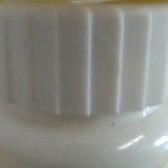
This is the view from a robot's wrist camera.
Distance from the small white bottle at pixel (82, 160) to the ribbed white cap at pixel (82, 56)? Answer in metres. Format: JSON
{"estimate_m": 0.02}

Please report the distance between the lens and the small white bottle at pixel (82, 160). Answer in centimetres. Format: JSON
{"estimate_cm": 5}

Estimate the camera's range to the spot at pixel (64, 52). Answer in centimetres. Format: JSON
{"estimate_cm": 4}

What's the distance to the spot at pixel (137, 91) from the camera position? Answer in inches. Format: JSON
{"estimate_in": 2}

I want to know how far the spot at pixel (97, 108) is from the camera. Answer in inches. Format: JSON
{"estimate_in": 2}

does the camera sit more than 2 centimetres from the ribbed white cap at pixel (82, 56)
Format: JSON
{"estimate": true}

